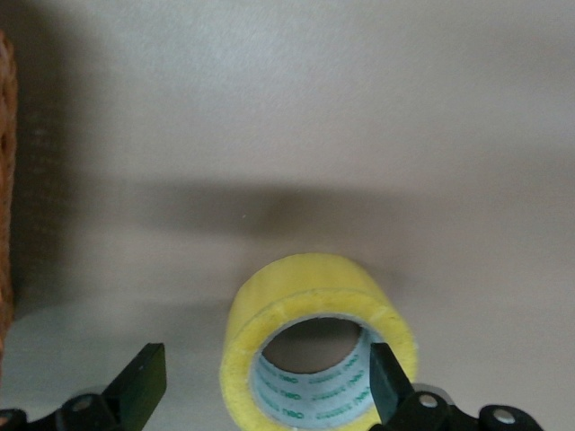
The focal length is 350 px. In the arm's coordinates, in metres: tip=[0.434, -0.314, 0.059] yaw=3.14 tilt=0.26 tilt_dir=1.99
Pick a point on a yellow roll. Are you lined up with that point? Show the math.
Yellow roll: pixel (300, 287)
Where the gripper would land: (266, 327)
Gap right in the image ≈ 0.019 m
Gap up in the image ≈ 0.018 m
Image right, in the arm's axes = (cos(yaw), sin(yaw)) = (cos(3.14), sin(3.14)) = (-1.000, 0.002)
Image up, in the arm's axes = (-sin(yaw), cos(yaw)) = (-0.002, -1.000)
Move = gap right * image right + gap up * image up = 0.019 * (-1.000, 0.002) + 0.018 * (-0.002, -1.000) = (-0.019, -0.018) m
New position = tip + move = (0.434, -0.314) + (-0.019, -0.018) = (0.415, -0.332) m
Length of the move = sqrt((-0.019)^2 + (-0.018)^2) = 0.026 m
Lined up (within 0.02 m)? 0.026 >= 0.02, so no
